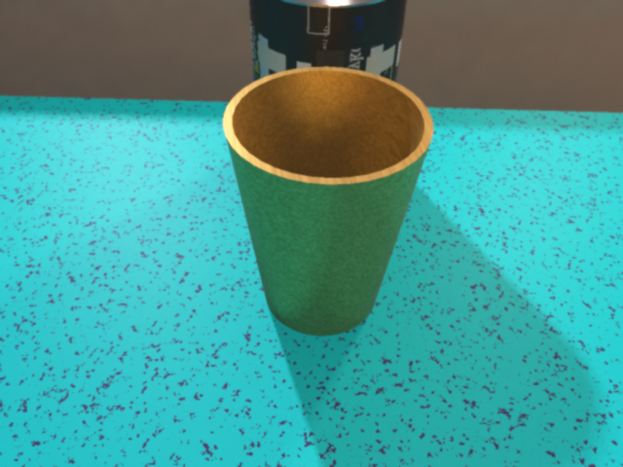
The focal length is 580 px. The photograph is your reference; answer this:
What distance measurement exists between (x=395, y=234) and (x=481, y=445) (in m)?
0.084

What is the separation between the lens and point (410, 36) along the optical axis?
0.487m

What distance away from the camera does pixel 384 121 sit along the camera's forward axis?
0.228 m

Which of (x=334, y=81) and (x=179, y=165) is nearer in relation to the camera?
(x=334, y=81)

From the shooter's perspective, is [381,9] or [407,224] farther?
[407,224]

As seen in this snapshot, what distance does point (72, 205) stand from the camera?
305mm

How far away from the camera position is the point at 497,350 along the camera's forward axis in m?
0.245

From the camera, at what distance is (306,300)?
0.228 metres

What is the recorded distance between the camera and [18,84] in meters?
0.526

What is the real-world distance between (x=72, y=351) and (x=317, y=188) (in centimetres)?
13.5

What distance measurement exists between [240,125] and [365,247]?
0.210 ft

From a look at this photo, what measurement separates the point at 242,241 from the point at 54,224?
9.7 cm

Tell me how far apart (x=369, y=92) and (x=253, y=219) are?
69 millimetres

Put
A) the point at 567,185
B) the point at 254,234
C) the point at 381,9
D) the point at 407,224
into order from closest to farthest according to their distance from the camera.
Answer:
the point at 254,234
the point at 381,9
the point at 407,224
the point at 567,185

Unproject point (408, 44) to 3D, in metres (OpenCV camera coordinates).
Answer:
(0.082, -0.161, 0.492)

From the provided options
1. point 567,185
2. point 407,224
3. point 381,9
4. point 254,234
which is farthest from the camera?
point 567,185

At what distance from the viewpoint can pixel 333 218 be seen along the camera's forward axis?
18.8 centimetres

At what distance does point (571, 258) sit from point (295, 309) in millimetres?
144

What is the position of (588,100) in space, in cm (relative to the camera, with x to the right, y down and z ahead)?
(25.2, -12.1, 52.6)

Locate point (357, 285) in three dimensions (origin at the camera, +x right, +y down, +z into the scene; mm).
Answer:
(18, 20, 224)

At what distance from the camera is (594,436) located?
21.8 centimetres

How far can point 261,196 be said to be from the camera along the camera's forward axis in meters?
0.191

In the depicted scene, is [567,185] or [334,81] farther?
[567,185]
